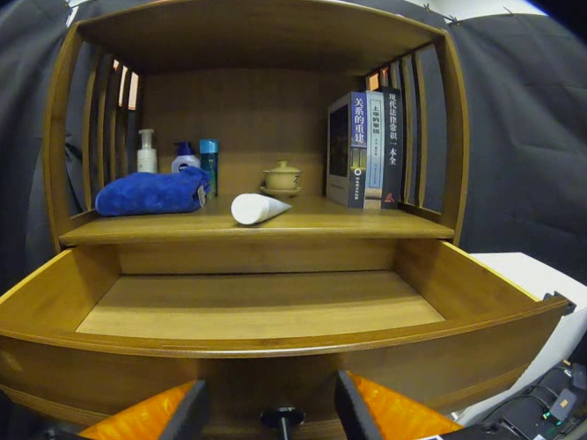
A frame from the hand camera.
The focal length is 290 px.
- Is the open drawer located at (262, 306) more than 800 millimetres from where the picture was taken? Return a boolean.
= False
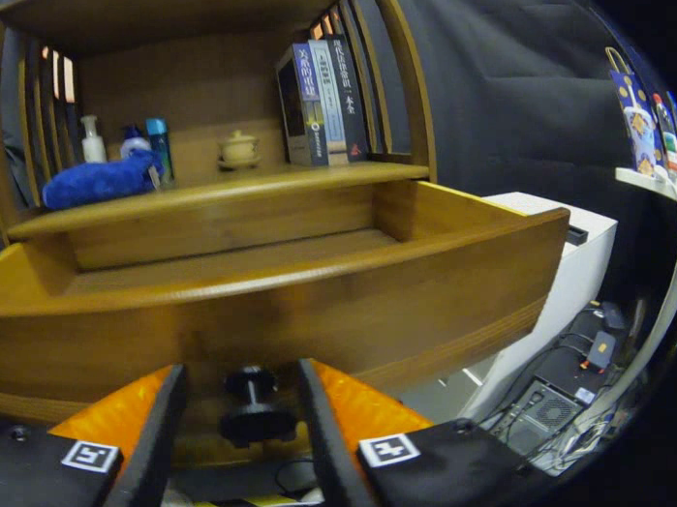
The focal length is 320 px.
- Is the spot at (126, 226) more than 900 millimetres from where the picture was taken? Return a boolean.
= False
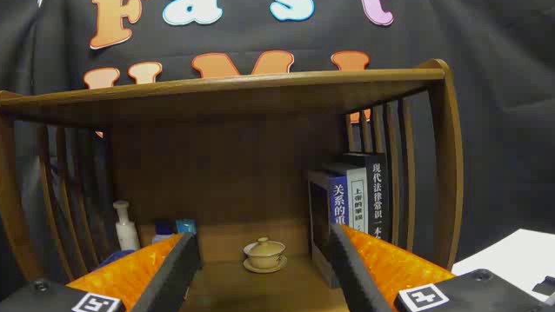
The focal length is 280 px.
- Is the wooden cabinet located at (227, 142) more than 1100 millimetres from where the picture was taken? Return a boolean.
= False
